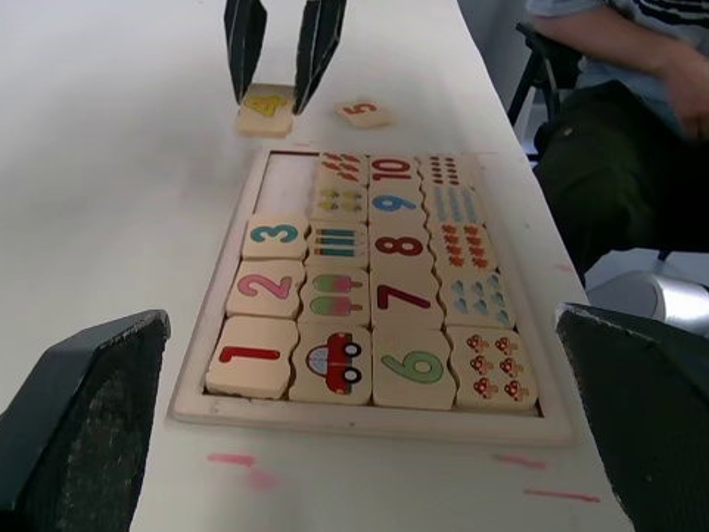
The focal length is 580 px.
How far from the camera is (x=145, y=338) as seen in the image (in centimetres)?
9.1

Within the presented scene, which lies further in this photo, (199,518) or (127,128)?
(127,128)

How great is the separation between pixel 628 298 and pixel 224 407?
348mm

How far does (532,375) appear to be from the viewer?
0.702 feet

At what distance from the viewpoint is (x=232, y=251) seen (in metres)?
0.259

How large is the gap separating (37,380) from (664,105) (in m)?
0.997

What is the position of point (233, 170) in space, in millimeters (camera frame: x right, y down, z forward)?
(-68, -54, 323)

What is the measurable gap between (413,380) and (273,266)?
82 millimetres

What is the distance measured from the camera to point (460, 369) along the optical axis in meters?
0.210

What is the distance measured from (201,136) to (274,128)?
5.3 cm

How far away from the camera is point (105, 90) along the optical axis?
1.320 feet

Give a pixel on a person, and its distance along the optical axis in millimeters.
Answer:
(665, 46), 859 millimeters

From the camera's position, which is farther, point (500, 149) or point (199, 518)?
point (500, 149)

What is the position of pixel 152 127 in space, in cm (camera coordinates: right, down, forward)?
(-12.8, -8.8, 35.9)

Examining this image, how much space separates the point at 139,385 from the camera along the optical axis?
0.087m

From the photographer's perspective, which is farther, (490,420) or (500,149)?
(500,149)

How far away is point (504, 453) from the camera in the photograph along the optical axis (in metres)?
0.189

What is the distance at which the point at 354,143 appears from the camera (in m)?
0.362
